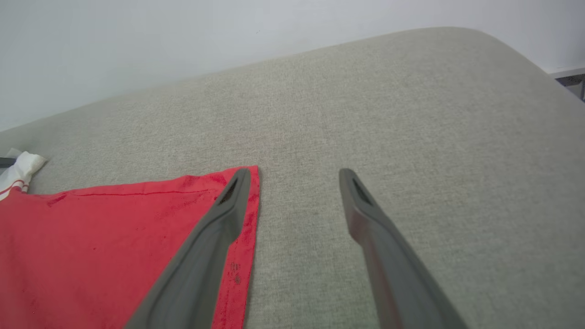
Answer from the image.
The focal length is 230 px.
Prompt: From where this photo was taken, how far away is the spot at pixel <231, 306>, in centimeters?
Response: That's 13.7 cm.

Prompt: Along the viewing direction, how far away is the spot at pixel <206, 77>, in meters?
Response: Approximately 0.347 m.

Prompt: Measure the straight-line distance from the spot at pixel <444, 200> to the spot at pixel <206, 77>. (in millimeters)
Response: My estimate is 346 mm.

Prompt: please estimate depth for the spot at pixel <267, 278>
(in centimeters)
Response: Around 14.5 cm.

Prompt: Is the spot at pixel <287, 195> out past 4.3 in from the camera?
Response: yes

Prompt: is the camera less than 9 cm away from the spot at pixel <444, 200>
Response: no

